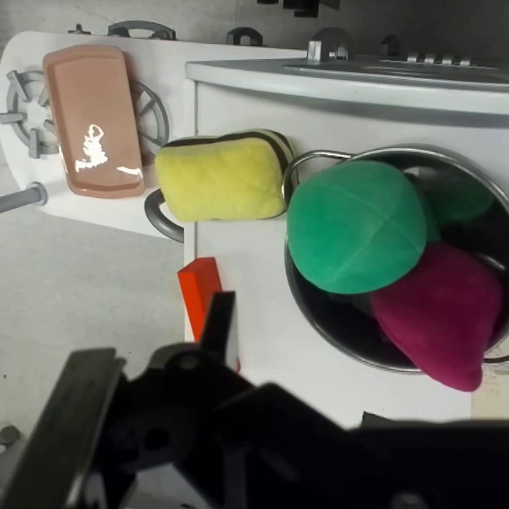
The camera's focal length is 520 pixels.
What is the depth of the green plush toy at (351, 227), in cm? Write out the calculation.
True size ≈ 6.0 cm
Edge pixels: (288, 227), (425, 227)
Size in the image = 425 - 288 = 137 px
Depth = focal length * true size / size in the image = 520 * 6.0 / 137 = 22.8 cm
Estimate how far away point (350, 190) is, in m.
0.22
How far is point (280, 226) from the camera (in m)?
0.34
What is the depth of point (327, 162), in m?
0.30
